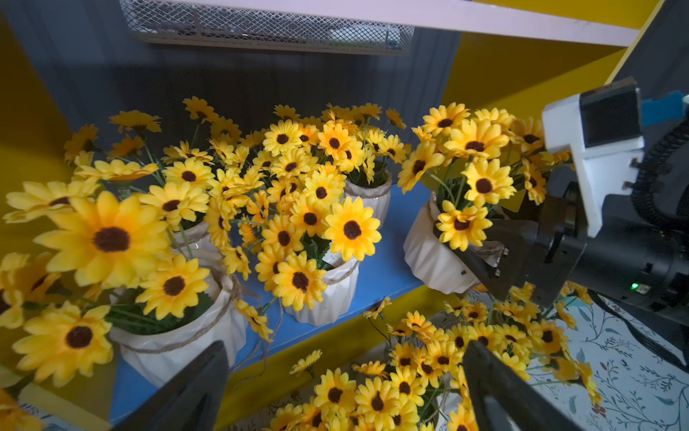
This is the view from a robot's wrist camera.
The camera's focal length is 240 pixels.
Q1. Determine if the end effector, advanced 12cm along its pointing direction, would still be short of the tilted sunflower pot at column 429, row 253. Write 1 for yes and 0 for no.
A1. 1

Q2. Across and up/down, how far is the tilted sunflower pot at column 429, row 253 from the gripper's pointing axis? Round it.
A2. right: 9cm, then down: 7cm

